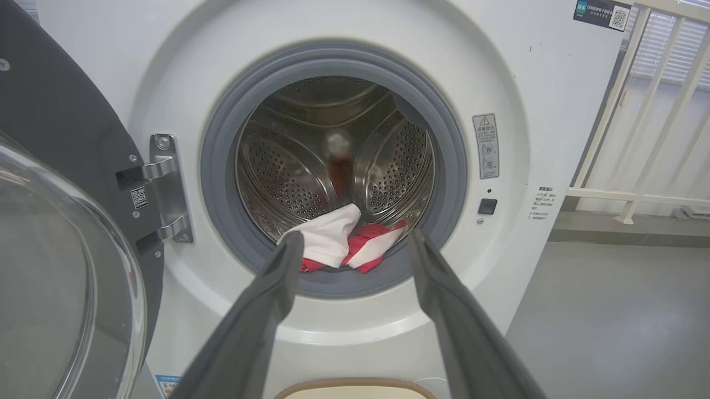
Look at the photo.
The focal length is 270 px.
Prompt: Estimate the camera's range to point (144, 87).
Response: approx. 26.8 cm

Prompt: Is point (398, 376) more distant from the camera than 100 cm? True or false?
Response: false

Prompt: Tell me how far into the scene point (551, 255) sits, measured from the camera.
Response: approx. 121.2 cm

Prompt: Point (595, 298) and point (545, 263): which of them is farther from the lens?
Response: point (545, 263)

Prompt: Could you tell me how far apart point (398, 376) and point (545, 263) really are?
Response: approx. 98.9 cm

Prompt: Estimate the distance between the camera and point (70, 320).
Response: approx. 21.3 cm

